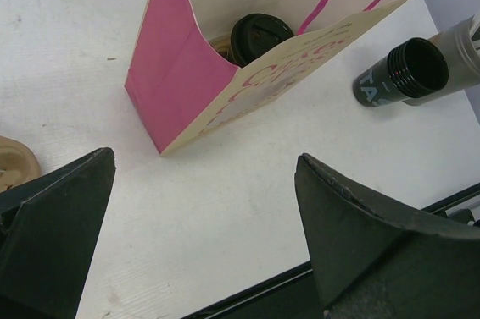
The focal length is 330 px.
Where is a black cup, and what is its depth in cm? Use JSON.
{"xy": [399, 82], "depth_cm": 49.7}
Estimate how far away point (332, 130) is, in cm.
55.5
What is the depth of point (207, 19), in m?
0.401
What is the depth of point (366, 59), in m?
0.630
